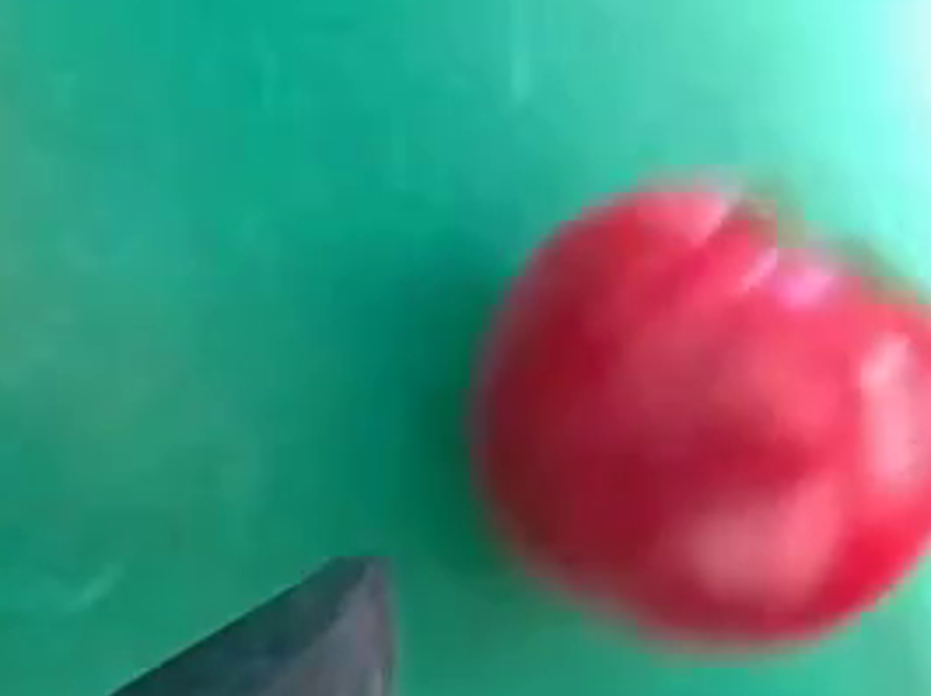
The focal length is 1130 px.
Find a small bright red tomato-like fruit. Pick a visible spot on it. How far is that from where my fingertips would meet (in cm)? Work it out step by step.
Where the fingertips would meet: pixel (717, 591), depth ≈ 10.9 cm
Small bright red tomato-like fruit: pixel (726, 403), depth ≈ 13.8 cm
Ahead = object depth - fingertip depth = 13.8 - 10.9 = 2.9 cm
Right of the fingertips ≈ 0.4 cm
Down from the fingertips ≈ -1.8 cm
Total distance = √(ahead² + right² + down²) = √(2.9² + 0.4² + (-1.8)²) = 3.4 cm
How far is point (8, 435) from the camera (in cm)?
15.3
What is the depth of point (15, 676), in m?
0.152
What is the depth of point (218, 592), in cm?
16.5
